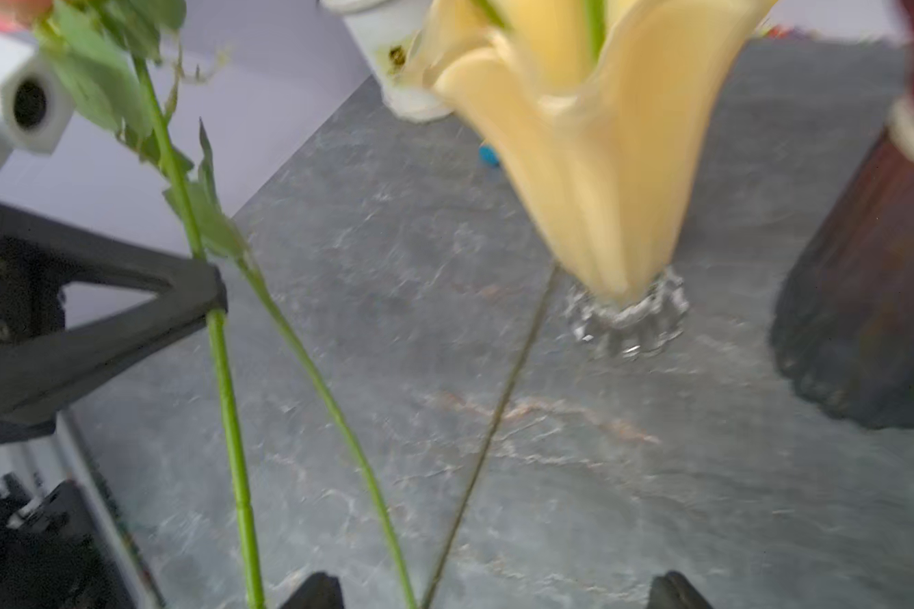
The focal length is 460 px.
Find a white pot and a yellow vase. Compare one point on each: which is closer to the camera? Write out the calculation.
White pot: at (385, 11), depth ≈ 47.3 cm
Yellow vase: at (590, 131), depth ≈ 16.4 cm
Comparison: 16.4 < 47.3
Closer to the camera: yellow vase
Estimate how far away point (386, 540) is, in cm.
32.6
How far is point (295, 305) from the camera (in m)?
0.483
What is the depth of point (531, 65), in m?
0.157
